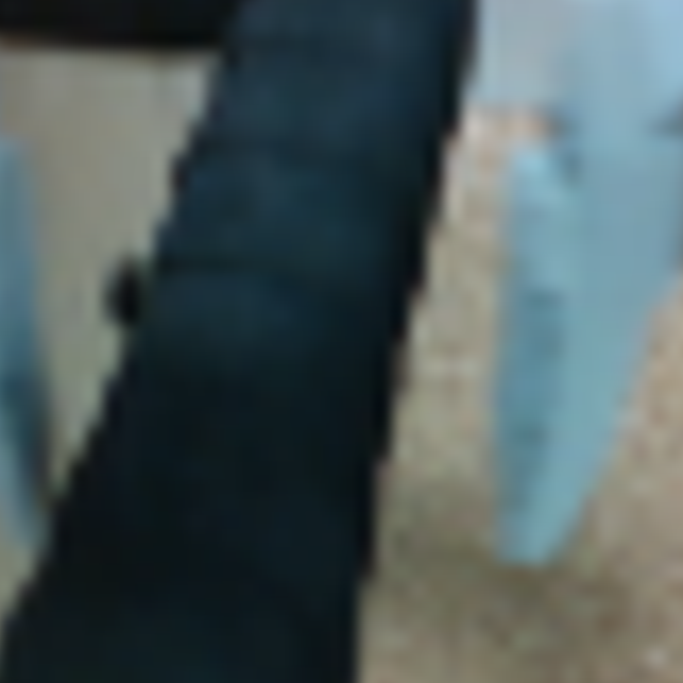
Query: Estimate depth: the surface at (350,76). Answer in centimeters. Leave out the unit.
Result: 17.7
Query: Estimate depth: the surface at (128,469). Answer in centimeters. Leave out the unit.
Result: 14.1
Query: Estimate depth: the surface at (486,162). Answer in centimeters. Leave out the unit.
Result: 42.2
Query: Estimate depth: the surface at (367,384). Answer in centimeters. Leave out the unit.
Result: 15.6
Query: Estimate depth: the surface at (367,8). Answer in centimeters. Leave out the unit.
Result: 18.6
